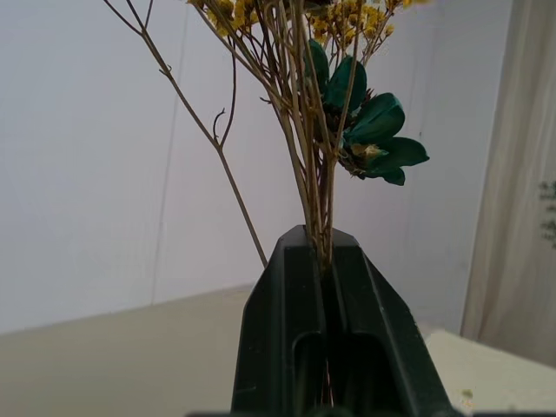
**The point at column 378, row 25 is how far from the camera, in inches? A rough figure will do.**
approx. 5 in

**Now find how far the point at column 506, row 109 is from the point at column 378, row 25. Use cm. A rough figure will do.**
approx. 124 cm

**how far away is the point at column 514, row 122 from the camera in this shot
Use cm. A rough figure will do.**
approx. 110 cm

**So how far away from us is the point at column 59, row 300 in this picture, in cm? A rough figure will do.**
approx. 48 cm

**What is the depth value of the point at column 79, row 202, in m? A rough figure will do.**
approx. 0.48 m

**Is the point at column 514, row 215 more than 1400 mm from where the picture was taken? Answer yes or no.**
no

